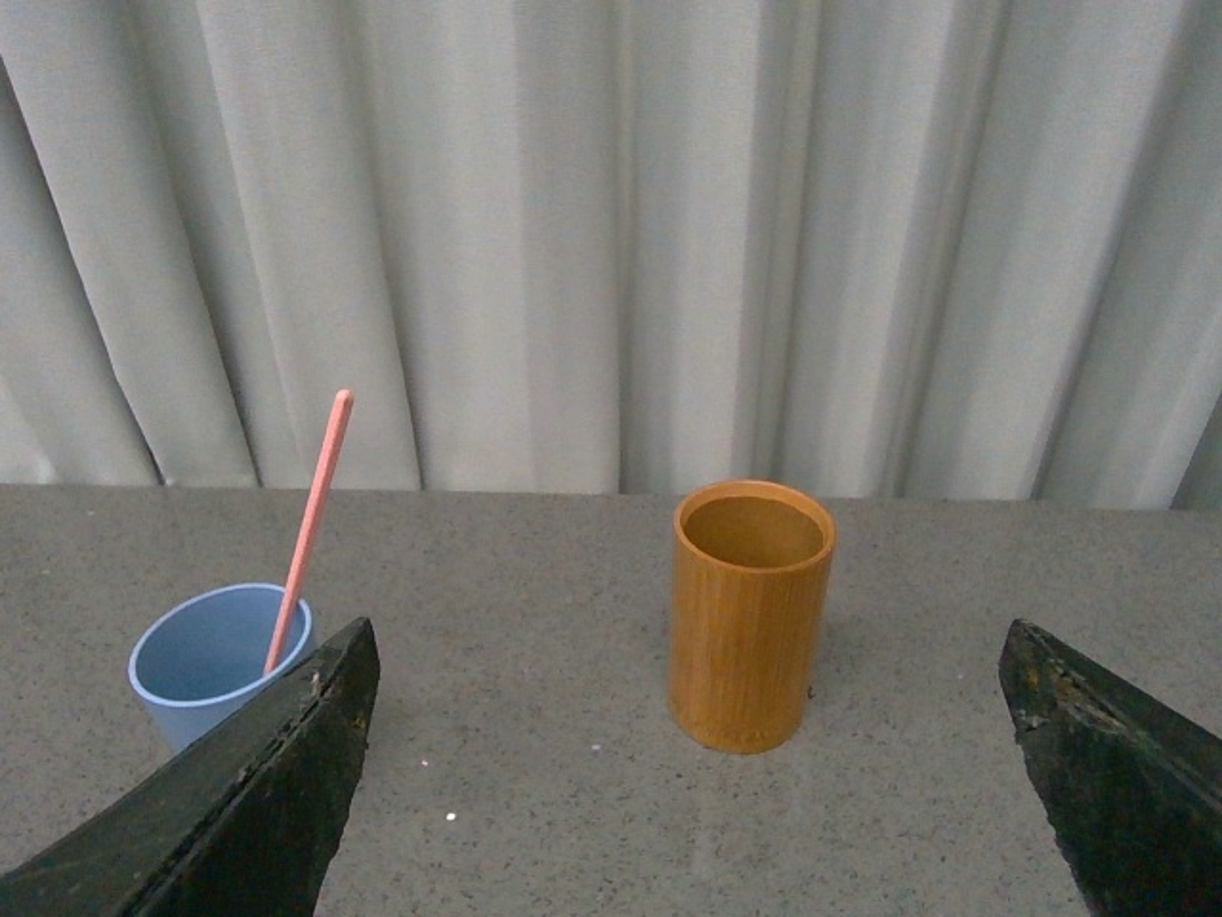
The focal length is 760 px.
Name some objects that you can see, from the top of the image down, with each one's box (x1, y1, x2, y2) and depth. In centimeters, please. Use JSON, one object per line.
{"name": "grey curtain", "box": [0, 0, 1222, 506], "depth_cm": 59.5}
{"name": "orange cup", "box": [668, 480, 836, 753], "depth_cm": 44.0}
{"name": "blue cup", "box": [128, 583, 315, 755], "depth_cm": 37.3}

